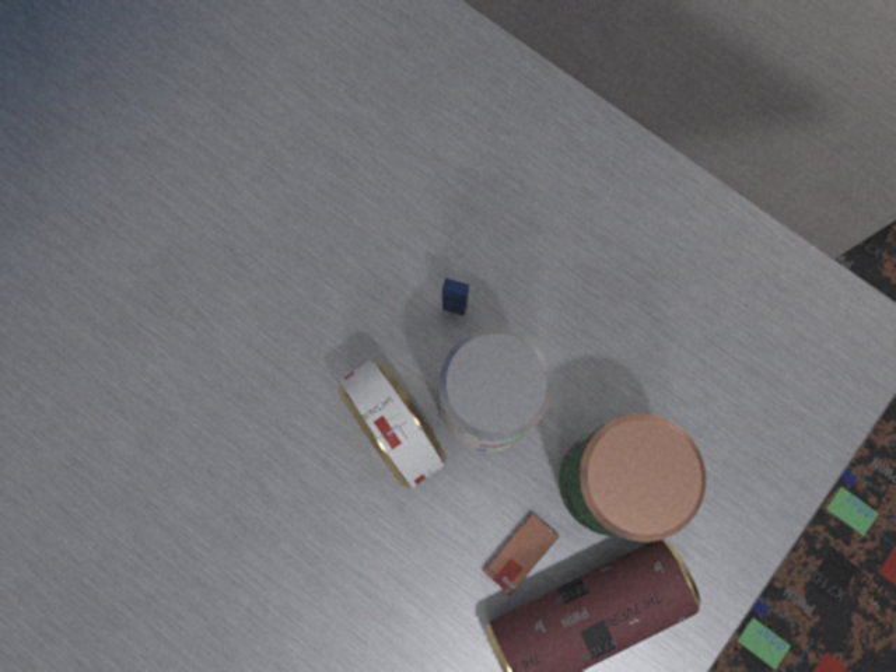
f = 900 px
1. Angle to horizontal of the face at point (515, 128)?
About 0°
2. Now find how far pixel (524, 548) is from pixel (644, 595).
About 9 centimetres
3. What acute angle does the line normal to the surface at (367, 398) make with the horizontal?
About 65°
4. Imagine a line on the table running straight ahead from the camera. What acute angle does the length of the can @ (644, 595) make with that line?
About 64°
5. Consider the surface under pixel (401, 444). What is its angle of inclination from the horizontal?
About 26°
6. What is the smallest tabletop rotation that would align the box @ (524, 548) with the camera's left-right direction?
About 48°
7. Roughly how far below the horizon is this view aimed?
About 79°
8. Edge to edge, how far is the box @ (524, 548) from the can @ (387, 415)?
About 7 centimetres
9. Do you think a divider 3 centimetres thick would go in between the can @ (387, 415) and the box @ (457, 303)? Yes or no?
Yes
